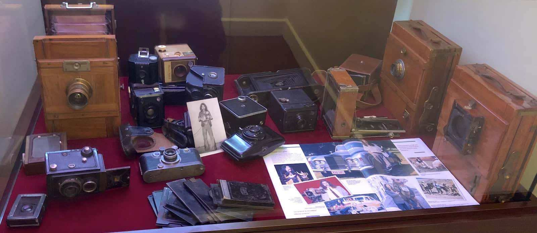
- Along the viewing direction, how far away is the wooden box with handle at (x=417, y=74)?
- 142 centimetres.
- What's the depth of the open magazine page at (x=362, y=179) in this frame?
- 127 centimetres.
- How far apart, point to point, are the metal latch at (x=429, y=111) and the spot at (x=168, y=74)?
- 60 centimetres.
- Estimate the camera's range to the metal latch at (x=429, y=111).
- 142 centimetres.
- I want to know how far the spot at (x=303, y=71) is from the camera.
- 157 centimetres.
